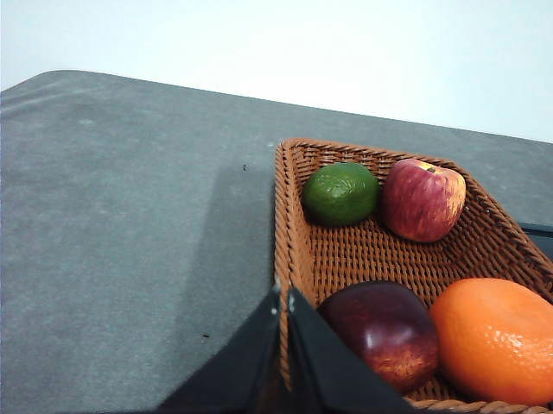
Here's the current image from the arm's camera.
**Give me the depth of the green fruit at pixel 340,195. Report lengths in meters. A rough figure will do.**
about 0.34 meters

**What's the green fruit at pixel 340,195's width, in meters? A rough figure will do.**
about 0.07 meters

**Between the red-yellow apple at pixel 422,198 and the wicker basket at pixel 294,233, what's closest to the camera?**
the wicker basket

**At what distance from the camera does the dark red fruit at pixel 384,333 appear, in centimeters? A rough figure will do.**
about 19 centimeters

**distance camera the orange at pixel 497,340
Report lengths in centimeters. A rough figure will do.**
about 20 centimeters

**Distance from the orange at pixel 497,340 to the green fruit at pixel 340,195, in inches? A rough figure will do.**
about 7 inches

